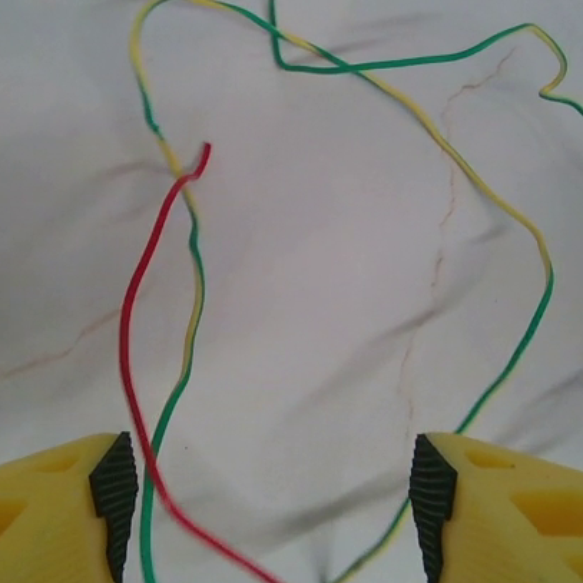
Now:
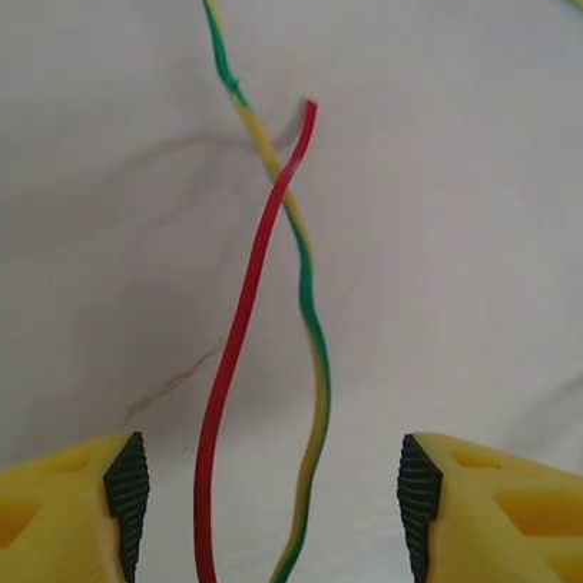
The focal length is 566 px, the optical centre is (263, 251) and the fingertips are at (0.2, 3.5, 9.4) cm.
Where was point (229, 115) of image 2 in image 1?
[153, 149]
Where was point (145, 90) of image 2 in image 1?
[98, 132]
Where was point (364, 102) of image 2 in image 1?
[243, 146]
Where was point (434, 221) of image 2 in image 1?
[289, 221]
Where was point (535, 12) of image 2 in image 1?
[357, 95]
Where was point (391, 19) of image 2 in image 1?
[263, 96]
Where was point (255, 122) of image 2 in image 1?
[170, 151]
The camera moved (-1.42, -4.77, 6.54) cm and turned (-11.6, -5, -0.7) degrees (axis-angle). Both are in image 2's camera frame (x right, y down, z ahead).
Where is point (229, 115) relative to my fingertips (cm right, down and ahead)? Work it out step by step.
Same point in image 1: (153, 149)
Lens distortion: small
Corrected for the turn = (153, 149) rotated by (11.6, 5, 0.7) degrees = (201, 26)
Disparity in y = 26 − 115 = -89 px
Pixels from centre = 26 − 251 = -225 px
Depth = (focal length × move down − pixels from centre × move ahead) ÷ disparity = (566 × (-4.77) − (-225) × 6.54) ÷ (-89) = (-2699.82 − (-1471.5)) ÷ (-89) = -1228.32 ÷ (-89) = 13.8 cm
Right of the camera = (x − centre x) × depth ÷ focal length = (229 − 263) × 13.8 ÷ 566 = -0.8 cm
Down from the camera = (y − centre y) × depth ÷ focal length = (115 − 251) × 13.8 ÷ 566 = -3.3 cm
Offset = (right, down, depth) − fingertips = (-0.8, -3.3, 13.8) − (0.2, 3.5, 9.4) = (-1.0, -6.8, 4.4) cm
Between the fingers? no
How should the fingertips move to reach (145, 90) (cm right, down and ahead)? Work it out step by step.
Same point in image 1: (98, 132)
Lens distortion: small
Corrected for the turn = (98, 132) rotated by (11.6, 5, 0.7) degrees = (144, 7)
Disparity in y = 7 − 90 = -83 px
Pixels from centre = 7 − 251 = -244 px
Depth = (focal length × move down − pixels from centre × move ahead) ÷ disparity = (566 × (-4.77) − (-244) × 6.54) ÷ (-83) = (-2699.82 − (-1595.76)) ÷ (-83) = -1104.06 ÷ (-83) = 13.3 cm
Right of the camera = (x − centre x) × depth ÷ focal length = (145 − 263) × 13.3 ÷ 566 = -2.8 cm
Down from the camera = (y − centre y) × depth ÷ focal length = (90 − 251) × 13.3 ÷ 566 = -3.8 cm
Offset = (right, down, depth) − fingertips = (-2.8, -3.8, 13.3) − (0.2, 3.5, 9.4) = (-3.0, -7.3, 3.9) cm
Between the fingers? no
